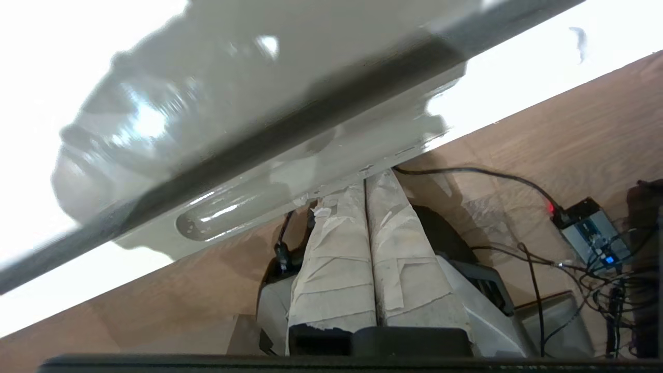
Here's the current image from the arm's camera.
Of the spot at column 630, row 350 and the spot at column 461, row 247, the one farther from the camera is the spot at column 630, row 350.
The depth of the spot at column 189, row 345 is 47.3 inches.
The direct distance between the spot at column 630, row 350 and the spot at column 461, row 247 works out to 26.5 inches.
